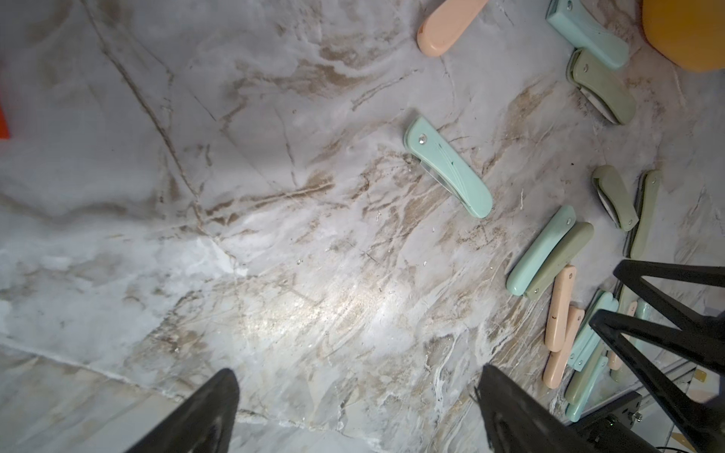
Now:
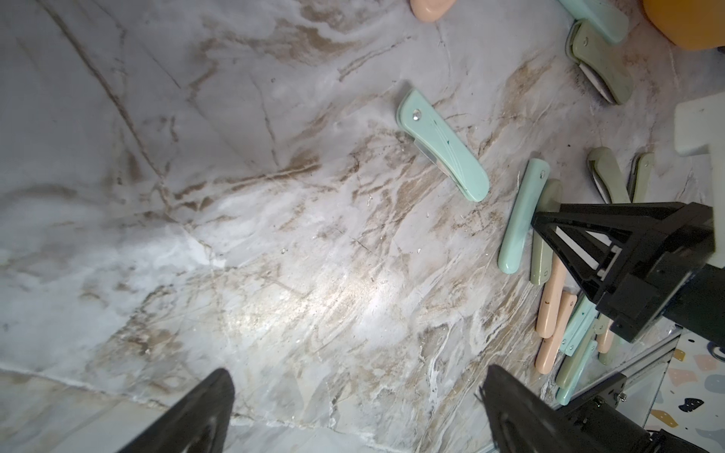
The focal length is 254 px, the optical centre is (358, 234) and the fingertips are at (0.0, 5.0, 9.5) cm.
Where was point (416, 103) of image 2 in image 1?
[422, 128]
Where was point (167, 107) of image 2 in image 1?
[204, 136]
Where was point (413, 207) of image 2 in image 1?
[419, 223]
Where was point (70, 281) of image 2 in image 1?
[116, 285]
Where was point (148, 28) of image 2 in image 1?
[191, 72]
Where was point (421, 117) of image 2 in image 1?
[427, 140]
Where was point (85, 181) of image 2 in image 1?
[133, 200]
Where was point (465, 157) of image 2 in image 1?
[468, 176]
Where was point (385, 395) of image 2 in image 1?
[391, 402]
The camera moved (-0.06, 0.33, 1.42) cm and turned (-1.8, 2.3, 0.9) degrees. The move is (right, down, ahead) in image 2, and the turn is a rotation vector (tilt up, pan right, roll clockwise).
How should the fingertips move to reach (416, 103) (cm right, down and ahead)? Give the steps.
Same point in image 1: (422, 128)
Lens distortion: small
Corrected for the turn = (422, 128) rotated by (1.8, -2.3, -0.9) degrees = (410, 119)
Disparity in y = 119 - 103 = 16 px
Pixels from centre = 119 - 234 = -115 px
Depth = (focal length * move down - pixels from centre * move ahead) / disparity = (254 * 0.33 - (-115) * 1.42) / 16 = (83.82 - (-163.3)) / 16 = 247.12 / 16 = 15.4 cm
Right of the camera: about 3.5 cm
Down from the camera: about -7.5 cm
Offset = (right, down, depth) - fingertips = (3.5, -7.5, 15.4) - (0.0, 5.0, 9.5) = (3.5, -12.5, 5.9) cm
Between the fingers? no
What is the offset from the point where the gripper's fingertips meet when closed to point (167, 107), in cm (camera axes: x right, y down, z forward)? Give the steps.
Same point in image 1: (204, 136)
Lens distortion: small
Corrected for the turn = (204, 136) rotated by (1.8, -2.3, -0.9) degrees = (186, 127)
Disparity in y = 127 - 107 = 20 px
Pixels from centre = 127 - 234 = -107 px
Depth = (focal length * move down - pixels from centre * move ahead) / disparity = (254 * 0.33 - (-107) * 1.42) / 20 = (83.82 - (-151.94)) / 20 = 235.76 / 20 = 11.8 cm
Right of the camera: about -8.8 cm
Down from the camera: about -5.6 cm
Offset = (right, down, depth) - fingertips = (-8.8, -5.6, 11.8) - (0.0, 5.0, 9.5) = (-8.8, -10.6, 2.3) cm
Between the fingers? no
